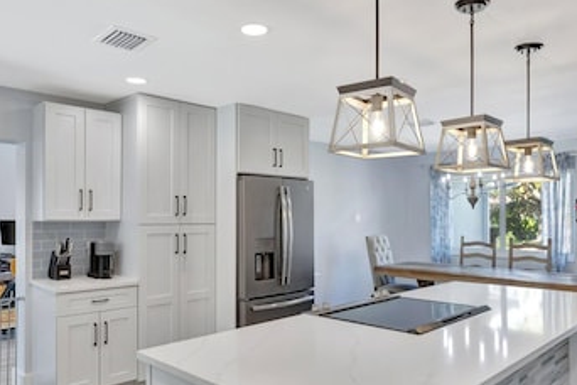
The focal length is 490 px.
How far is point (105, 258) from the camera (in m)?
3.858
